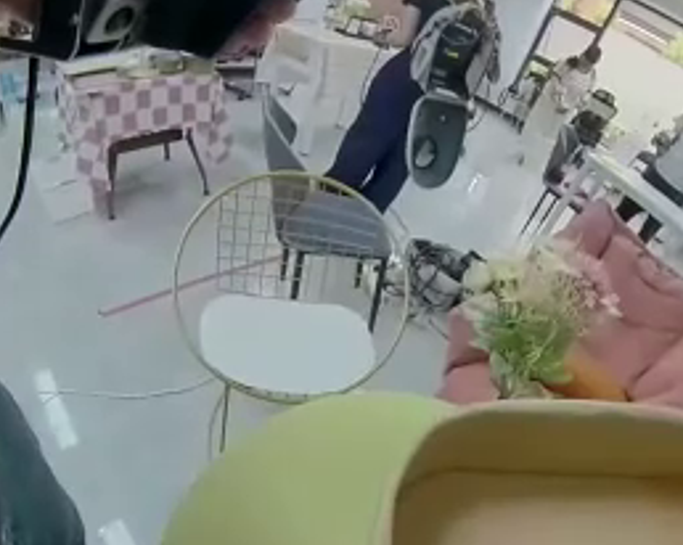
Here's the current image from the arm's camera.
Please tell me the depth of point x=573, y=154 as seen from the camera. About 274.8 cm from the camera.
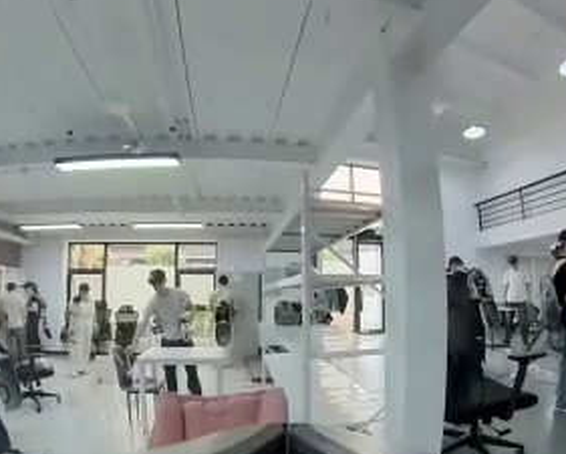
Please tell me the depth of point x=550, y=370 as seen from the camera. About 285.6 cm from the camera.
